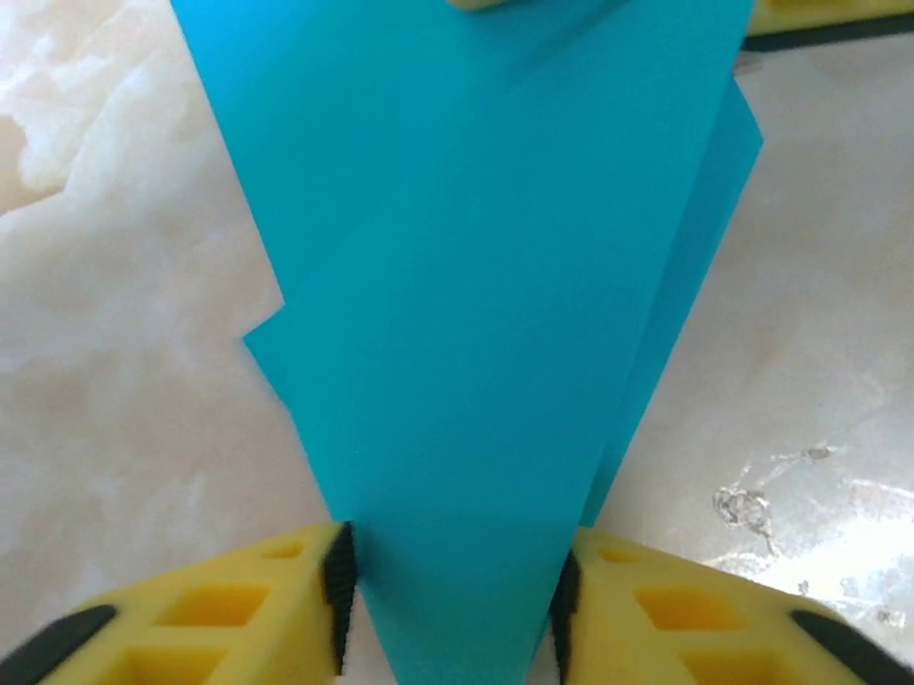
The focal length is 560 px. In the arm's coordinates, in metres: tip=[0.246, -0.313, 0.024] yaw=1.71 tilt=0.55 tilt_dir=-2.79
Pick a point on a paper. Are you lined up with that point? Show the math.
Paper: pixel (471, 286)
Where the gripper would land: (454, 547)
Gap right in the image ≈ 0.003 m
Gap up in the image ≈ 0.045 m
Image right, in the arm's axes = (cos(yaw), sin(yaw)) = (cos(1.71), sin(1.71)) = (-0.139, 0.990)
Image up, in the arm's axes = (-sin(yaw), cos(yaw)) = (-0.990, -0.139)
Move = gap right × image right + gap up × image up = 0.003 × (-0.139, 0.990) + 0.045 × (-0.990, -0.139) = (-0.045, -0.003) m
New position = tip + move = (0.246, -0.313) + (-0.045, -0.003) = (0.201, -0.316) m
Length of the move = √((-0.045)² + (-0.003)²) = 0.045 m
Lined up (within 0.02 m)? 0.045 ≥ 0.02, so no
